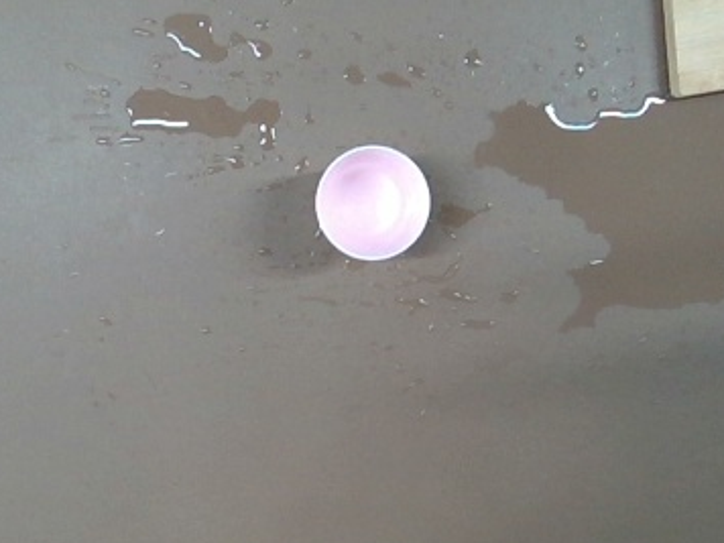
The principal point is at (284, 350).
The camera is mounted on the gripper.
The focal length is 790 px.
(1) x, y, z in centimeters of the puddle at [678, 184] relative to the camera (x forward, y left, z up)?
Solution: (60.5, -30.3, 12.8)
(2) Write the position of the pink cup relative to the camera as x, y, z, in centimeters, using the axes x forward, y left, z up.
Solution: (57.4, -6.3, 11.1)
